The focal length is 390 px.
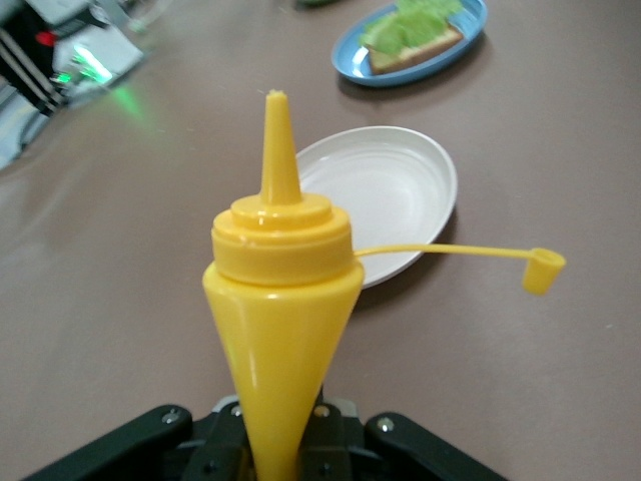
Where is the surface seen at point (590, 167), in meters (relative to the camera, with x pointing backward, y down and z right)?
(-0.312, -0.061, 0.218)

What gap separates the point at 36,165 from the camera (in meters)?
0.793

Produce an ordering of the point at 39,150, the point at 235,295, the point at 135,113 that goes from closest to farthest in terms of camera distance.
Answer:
the point at 235,295, the point at 135,113, the point at 39,150

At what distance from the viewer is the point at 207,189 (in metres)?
0.504

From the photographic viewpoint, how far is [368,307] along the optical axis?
308mm

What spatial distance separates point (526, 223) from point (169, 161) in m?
0.501

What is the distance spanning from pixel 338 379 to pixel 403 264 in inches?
3.84

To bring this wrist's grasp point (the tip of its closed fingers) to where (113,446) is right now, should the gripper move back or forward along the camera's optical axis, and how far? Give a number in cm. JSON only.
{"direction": "back", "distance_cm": 6.4}

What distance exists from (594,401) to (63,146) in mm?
957

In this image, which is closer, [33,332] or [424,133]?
[424,133]

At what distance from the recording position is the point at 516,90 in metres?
0.405

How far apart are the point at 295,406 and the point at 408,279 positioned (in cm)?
22.4

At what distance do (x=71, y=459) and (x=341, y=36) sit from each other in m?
0.691

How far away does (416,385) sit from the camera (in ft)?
0.845

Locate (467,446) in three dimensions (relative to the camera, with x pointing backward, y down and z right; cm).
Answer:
(-22.5, 12.0, 8.5)

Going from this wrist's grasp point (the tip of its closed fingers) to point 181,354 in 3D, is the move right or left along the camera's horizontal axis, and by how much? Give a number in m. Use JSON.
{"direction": "left", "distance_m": 0.116}

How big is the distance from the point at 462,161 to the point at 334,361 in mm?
222

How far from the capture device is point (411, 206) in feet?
1.135

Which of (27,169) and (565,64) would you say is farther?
(27,169)

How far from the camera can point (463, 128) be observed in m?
0.398

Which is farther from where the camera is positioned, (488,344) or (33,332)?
(33,332)

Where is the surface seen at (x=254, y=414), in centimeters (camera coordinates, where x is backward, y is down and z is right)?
(-10.0, 4.5, -1.8)

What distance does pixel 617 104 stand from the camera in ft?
1.126

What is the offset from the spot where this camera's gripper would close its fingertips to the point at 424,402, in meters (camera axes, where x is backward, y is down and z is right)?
(-0.085, 0.044, 0.076)

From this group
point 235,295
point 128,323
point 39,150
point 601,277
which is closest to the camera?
point 235,295

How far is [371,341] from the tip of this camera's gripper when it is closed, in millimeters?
135

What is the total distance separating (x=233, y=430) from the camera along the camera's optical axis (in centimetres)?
10.9
